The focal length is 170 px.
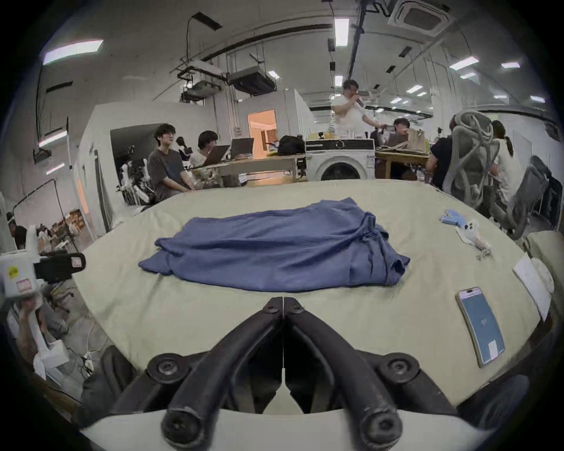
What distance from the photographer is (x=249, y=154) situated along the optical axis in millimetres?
1579

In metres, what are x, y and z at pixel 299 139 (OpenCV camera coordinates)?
(0.147, -0.720, 1.272)

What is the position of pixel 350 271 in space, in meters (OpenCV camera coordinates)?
(0.118, 0.079, 0.265)

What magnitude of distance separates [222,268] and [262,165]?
113.7 centimetres

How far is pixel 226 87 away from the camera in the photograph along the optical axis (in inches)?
180.74

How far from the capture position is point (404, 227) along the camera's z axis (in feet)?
1.282

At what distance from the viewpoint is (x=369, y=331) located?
0.584ft

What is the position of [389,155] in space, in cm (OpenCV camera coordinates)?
(87.2, -56.9, 109.0)

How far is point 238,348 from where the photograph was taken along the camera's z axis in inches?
2.52

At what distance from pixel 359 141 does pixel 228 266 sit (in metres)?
1.342

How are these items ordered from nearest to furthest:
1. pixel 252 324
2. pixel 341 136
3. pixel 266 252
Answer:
pixel 252 324
pixel 266 252
pixel 341 136

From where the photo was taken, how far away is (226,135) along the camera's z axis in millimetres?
5470

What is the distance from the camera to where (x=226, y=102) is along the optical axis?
15.983 ft

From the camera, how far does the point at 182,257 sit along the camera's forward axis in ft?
1.174

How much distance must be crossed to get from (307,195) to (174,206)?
31.81 inches

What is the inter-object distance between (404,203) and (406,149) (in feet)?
3.145

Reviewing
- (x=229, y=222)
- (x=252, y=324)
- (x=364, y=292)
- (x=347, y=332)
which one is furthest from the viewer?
(x=229, y=222)

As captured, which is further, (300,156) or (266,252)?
(300,156)

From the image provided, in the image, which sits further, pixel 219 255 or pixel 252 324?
pixel 219 255

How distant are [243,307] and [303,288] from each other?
102 mm

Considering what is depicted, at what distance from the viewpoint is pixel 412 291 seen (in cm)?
21.3

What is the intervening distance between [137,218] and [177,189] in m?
0.782

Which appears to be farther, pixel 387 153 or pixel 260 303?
pixel 387 153
